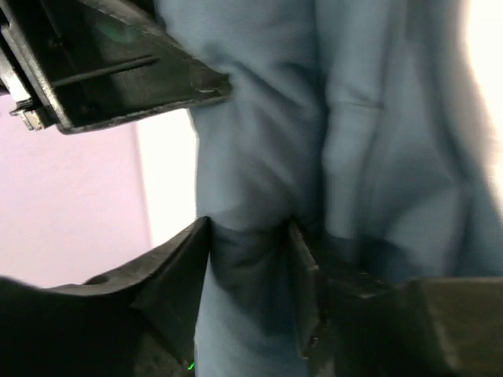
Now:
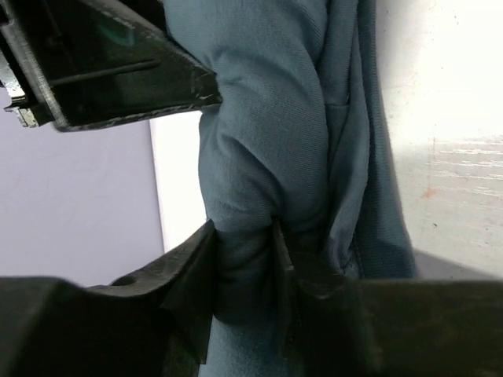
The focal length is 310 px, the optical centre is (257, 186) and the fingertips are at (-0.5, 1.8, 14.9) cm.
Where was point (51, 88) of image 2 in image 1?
[53, 89]
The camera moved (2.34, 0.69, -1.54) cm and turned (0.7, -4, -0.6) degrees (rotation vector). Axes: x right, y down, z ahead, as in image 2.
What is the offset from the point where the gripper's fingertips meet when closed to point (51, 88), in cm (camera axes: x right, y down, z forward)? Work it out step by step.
Match in image 1: (53, 89)
Lens distortion: small
With the camera's turn undone = (53, 89) rotated by (-0.7, 4, 0.6) degrees = (84, 95)
Parallax in x = 84 − 51 = 33 px
Pixels from centre = 84 − 257 = -173 px
Depth = (focal length × move right − pixels from centre × move ahead) ÷ parallax = (310 × 2.34 − (-173) × (-1.54)) ÷ 33 = (725.4 − 266.42) ÷ 33 = 458.98 ÷ 33 = 13.9 cm
Right of the camera ≈ -9.4 cm
Down from the camera ≈ -4.5 cm
From the fingertips = (right, down, depth) − fingertips = (-9.4, -4.5, 13.9) − (-0.5, 1.8, 14.9) = (-8.9, -6.3, -1.0) cm
Is that point where the fingertips would close? no
